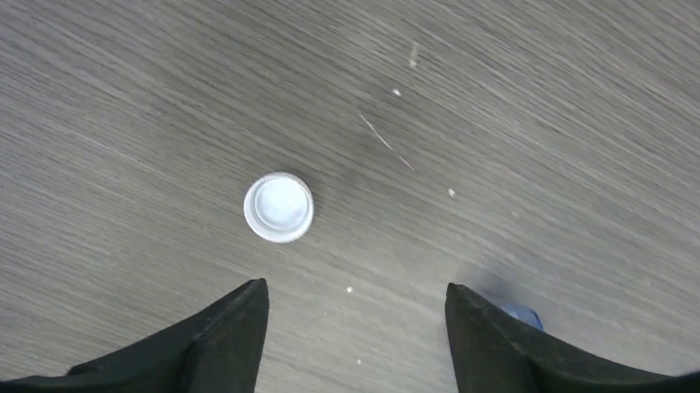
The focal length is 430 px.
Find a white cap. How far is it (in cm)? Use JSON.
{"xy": [279, 198], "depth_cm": 20.7}
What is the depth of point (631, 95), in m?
0.207
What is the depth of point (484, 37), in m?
0.194
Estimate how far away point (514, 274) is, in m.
0.233
